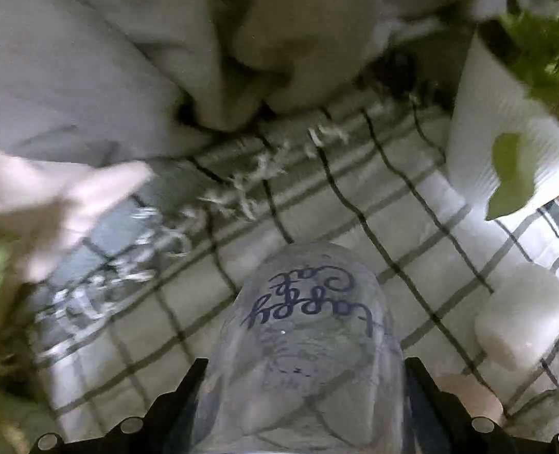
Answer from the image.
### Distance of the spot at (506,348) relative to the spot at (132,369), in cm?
30.3 cm

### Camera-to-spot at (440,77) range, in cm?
27.9 cm

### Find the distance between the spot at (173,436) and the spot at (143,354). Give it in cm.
20.1 cm

